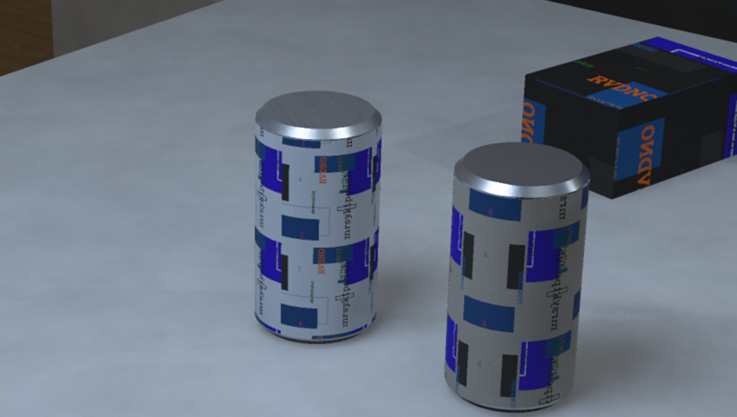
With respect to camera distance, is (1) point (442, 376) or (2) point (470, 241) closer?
(2) point (470, 241)

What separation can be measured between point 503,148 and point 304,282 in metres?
0.131

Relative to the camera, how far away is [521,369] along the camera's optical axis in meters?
0.912

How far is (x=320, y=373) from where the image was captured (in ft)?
3.147

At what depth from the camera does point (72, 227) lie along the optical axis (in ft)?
3.677

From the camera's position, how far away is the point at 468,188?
0.889m

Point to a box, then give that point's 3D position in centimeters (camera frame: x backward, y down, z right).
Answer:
[635, 113], at (-116.9, -6.0, 16.8)

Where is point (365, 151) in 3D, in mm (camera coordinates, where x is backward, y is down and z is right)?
(-953, -29, -2)

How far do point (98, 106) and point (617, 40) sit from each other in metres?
0.429

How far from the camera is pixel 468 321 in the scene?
91.3 cm

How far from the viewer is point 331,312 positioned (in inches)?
38.50

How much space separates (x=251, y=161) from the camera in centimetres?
122.6

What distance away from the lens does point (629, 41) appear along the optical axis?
1.483m

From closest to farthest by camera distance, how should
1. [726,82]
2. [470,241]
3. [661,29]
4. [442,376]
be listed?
[470,241]
[442,376]
[726,82]
[661,29]

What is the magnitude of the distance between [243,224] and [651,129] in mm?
268

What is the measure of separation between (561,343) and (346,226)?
0.129 m

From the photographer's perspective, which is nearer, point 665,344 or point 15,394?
point 15,394

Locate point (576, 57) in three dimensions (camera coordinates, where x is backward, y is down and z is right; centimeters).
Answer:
(-144.1, -11.7, 16.1)
